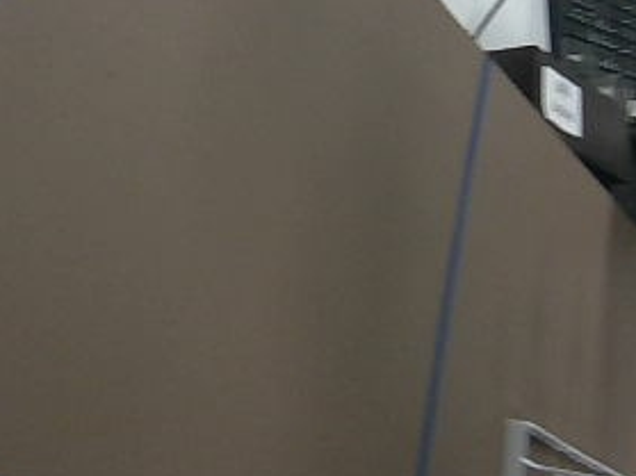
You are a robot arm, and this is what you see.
Guess how far the spot at (612, 206) is from the lens.
1. 0.98 m
2. 2.04 m
-> 1
Length of the straight line joining the spot at (498, 338) and the spot at (124, 442)?
1. 0.37 m
2. 0.09 m
3. 0.19 m
-> 1
Estimate the camera's range to the spot at (142, 76).
1. 0.31 m
2. 0.50 m
-> 2
How far is the spot at (486, 7) from me, looking through this camera?
1. 1.03 m
2. 0.50 m
3. 0.25 m
-> 1
